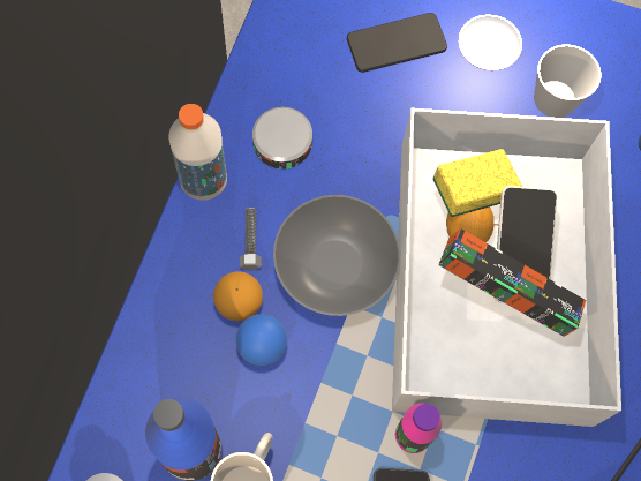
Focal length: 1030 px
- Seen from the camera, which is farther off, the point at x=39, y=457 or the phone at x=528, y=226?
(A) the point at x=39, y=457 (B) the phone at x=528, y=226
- A
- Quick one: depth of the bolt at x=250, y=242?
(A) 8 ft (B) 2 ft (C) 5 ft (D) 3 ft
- C
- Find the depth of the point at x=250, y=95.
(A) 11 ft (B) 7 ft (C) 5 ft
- C
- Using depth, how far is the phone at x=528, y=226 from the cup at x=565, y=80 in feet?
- 1 ft
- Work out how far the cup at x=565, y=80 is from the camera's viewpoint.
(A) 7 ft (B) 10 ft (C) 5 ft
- C
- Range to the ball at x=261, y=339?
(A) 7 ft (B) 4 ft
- B
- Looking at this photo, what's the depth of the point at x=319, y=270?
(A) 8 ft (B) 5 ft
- B
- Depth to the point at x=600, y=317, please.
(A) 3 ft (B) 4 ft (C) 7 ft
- B
